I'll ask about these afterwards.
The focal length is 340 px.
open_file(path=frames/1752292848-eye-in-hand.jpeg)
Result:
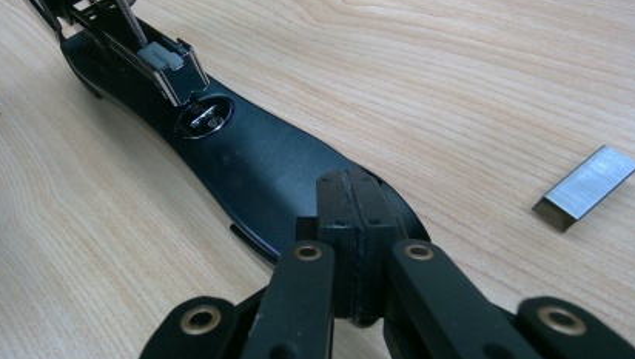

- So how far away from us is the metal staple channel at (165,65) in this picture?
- About 126 mm
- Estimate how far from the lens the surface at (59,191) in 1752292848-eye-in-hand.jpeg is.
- About 158 mm
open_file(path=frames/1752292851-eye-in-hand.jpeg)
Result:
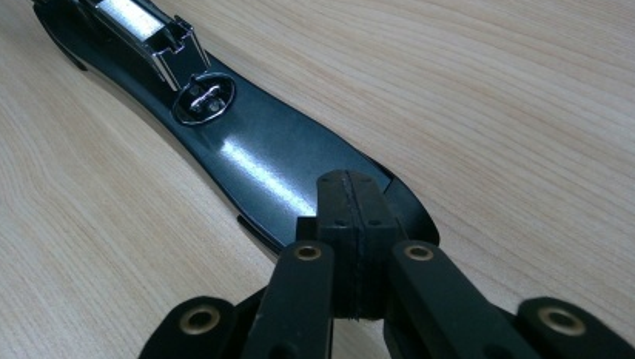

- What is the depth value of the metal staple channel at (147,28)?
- About 126 mm
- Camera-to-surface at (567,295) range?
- About 111 mm
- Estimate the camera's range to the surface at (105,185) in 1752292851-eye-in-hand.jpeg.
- About 145 mm
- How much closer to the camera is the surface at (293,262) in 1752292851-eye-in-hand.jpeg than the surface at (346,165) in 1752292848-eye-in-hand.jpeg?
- 54 mm
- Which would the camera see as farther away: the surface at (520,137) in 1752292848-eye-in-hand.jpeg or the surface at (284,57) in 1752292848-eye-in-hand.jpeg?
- The surface at (284,57) in 1752292848-eye-in-hand.jpeg
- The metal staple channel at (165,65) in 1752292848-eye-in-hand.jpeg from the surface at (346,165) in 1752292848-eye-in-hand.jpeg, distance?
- About 78 mm
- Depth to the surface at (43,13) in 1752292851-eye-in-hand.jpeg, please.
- About 174 mm
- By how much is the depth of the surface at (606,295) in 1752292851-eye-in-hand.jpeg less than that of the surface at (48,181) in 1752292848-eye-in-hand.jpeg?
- 53 mm
